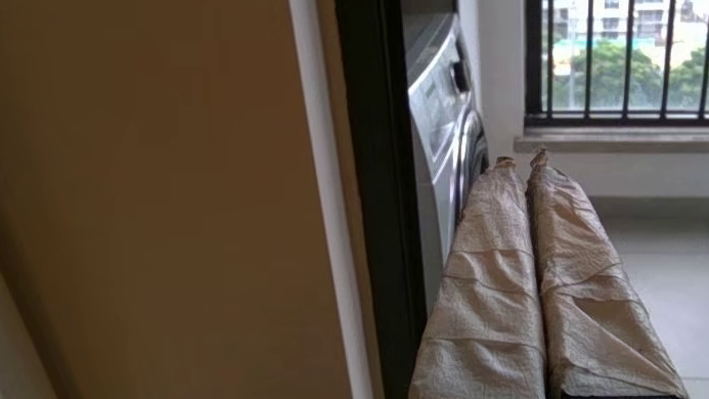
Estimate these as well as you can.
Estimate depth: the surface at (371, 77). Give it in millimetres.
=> 435
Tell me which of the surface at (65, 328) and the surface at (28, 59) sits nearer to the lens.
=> surface at (28, 59)
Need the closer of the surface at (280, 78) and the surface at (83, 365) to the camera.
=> surface at (280, 78)
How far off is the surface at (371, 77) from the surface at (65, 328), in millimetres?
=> 247
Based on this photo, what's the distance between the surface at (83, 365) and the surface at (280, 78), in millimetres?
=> 231
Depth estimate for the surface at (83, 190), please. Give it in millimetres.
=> 404
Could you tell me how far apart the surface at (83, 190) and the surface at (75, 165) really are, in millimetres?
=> 15
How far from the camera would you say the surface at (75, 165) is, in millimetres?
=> 398
